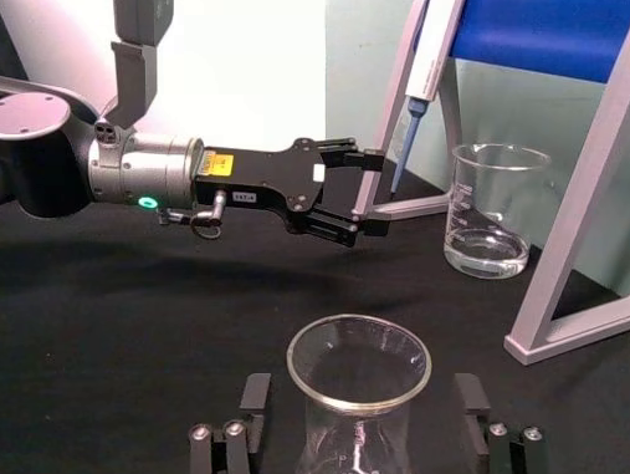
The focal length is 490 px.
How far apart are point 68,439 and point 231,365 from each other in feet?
0.366

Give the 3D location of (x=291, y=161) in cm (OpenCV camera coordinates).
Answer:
(-1.8, -5.9, 38.3)

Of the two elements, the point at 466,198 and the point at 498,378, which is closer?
the point at 498,378

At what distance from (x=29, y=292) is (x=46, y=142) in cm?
18.3

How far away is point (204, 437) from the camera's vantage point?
0.137m

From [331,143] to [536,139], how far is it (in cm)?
26.3

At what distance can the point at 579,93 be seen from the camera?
1.522ft

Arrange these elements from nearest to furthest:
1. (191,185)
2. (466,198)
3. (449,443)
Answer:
(449,443), (191,185), (466,198)

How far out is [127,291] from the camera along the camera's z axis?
46.1 cm

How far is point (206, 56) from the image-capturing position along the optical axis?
0.975 metres

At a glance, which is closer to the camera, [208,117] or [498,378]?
[498,378]

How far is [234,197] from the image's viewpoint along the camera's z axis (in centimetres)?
37.3

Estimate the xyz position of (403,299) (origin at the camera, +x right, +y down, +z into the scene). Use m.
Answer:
(0.081, 0.057, 0.445)

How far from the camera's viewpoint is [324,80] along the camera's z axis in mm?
1060

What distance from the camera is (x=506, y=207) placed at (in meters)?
0.449

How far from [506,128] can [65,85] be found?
800mm

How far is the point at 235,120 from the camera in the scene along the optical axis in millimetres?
1046

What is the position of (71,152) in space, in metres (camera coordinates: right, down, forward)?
(-0.174, -0.061, 0.357)

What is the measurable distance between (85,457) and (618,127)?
38.7cm

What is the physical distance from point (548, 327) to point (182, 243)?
0.381 metres

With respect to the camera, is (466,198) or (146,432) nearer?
(146,432)

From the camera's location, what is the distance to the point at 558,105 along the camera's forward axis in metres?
0.490

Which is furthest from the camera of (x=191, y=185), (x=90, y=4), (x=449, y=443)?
(x=90, y=4)
